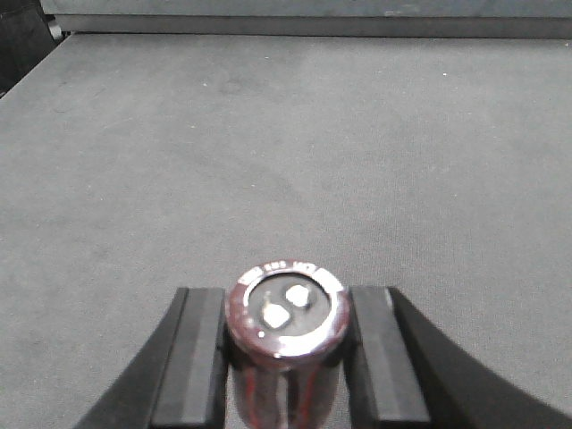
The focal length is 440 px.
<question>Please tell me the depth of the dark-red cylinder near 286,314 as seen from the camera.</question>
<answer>approx. 9.8 cm</answer>
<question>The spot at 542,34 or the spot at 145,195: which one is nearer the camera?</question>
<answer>the spot at 145,195</answer>
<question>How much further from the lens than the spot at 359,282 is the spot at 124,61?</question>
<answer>approx. 39.6 cm</answer>
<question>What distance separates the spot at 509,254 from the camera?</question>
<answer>approx. 49.8 cm</answer>
